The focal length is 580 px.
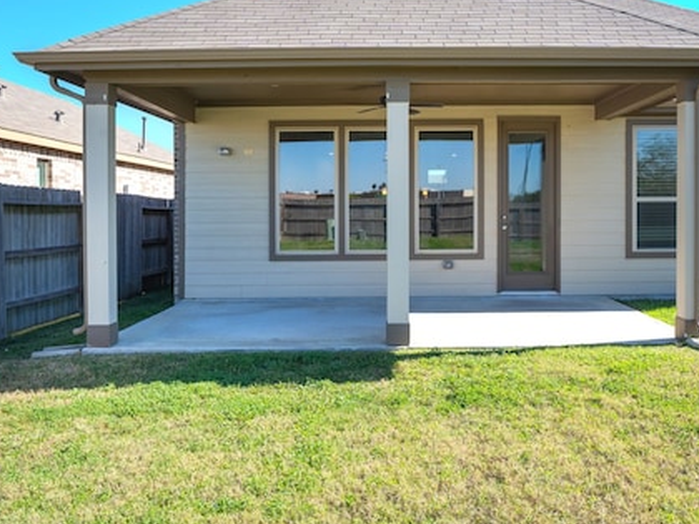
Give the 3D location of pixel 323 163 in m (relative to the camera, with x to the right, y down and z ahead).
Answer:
(-0.36, -1.43, 8.42)

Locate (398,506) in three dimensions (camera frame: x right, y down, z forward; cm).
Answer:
(23, 112, 275)

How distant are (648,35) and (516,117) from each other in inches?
113

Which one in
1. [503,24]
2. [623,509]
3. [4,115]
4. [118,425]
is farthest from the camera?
[4,115]

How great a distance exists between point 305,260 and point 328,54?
3831 mm

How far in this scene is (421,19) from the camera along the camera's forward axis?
5.73 metres

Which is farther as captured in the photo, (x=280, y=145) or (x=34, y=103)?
(x=34, y=103)

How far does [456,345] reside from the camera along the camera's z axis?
555 centimetres

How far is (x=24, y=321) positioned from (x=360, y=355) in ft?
13.6

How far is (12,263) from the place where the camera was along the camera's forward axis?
264 inches

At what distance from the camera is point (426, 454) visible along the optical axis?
10.7 ft

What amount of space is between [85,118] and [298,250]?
140 inches

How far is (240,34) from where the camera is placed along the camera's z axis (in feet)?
18.3

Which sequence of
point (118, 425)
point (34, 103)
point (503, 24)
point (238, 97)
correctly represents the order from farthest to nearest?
point (34, 103), point (238, 97), point (503, 24), point (118, 425)

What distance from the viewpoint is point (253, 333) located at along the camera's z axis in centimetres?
630

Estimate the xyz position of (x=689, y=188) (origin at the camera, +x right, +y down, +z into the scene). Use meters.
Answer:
(3.29, -0.70, 5.33)

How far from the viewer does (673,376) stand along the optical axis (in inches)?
172

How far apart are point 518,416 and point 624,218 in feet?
17.7

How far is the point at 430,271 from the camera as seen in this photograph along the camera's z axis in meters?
8.33

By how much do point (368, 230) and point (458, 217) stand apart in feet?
4.31

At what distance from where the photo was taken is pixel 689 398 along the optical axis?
3.92 meters

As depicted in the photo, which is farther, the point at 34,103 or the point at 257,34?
the point at 34,103

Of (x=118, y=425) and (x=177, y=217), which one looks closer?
(x=118, y=425)
